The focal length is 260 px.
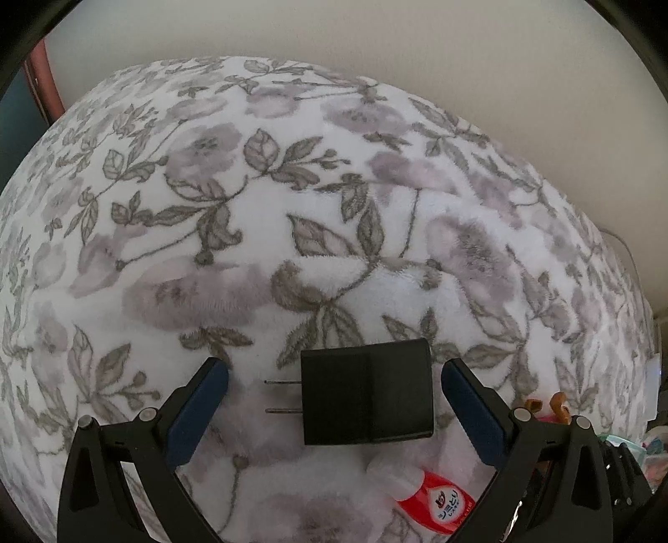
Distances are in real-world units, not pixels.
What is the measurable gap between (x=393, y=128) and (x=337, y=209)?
11.1 cm

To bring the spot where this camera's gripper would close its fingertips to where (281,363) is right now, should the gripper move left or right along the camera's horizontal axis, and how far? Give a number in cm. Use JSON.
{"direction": "left", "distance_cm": 2.4}

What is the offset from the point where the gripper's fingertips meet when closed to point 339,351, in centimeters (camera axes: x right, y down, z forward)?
(0.3, -1.1, -3.6)

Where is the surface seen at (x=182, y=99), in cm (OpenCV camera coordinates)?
(-16.0, -19.9, 18.2)

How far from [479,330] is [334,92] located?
0.790 ft

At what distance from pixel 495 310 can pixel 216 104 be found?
287mm

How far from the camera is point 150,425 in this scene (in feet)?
0.18

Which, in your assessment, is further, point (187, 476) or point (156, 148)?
point (156, 148)

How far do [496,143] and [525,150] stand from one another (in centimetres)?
6.2

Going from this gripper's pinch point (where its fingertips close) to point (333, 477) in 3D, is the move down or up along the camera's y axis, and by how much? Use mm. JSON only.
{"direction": "down", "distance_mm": 56}

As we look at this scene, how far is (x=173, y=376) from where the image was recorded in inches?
4.08

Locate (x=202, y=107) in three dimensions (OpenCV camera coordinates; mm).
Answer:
(-124, -172, 177)

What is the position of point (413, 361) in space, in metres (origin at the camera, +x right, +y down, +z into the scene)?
(0.031, 0.029, 0.093)

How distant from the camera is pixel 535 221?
0.17 metres

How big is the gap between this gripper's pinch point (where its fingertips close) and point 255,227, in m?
0.08

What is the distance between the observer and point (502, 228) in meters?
0.16

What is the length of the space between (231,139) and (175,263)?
107 mm

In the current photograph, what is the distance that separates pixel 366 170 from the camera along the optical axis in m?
0.16

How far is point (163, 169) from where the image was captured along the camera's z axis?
0.15 m

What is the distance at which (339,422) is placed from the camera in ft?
0.28

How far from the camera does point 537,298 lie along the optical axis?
141 millimetres

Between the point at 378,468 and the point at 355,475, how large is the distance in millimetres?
15

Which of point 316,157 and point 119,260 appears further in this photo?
point 316,157

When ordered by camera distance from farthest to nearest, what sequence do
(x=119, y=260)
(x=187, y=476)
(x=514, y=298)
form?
(x=514, y=298)
(x=119, y=260)
(x=187, y=476)

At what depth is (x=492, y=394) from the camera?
75 mm

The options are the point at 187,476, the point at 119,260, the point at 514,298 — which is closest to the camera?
the point at 187,476
